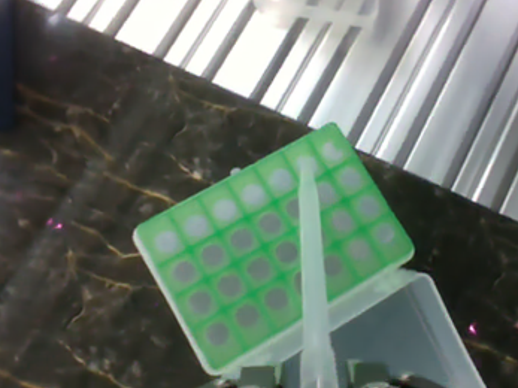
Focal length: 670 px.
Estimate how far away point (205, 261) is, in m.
0.343
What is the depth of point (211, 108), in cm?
50.4
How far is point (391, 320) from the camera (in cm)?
45.9
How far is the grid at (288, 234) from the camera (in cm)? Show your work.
Real span ≈ 12.1 cm
Opposite edges: (171, 302), (374, 186)
Span in pixels = √((374 - 171)² + (302 - 186)²) = 234 px
Depth = focal length · real span / span in pixels = 670 · 12.1 / 234 = 34.6 cm
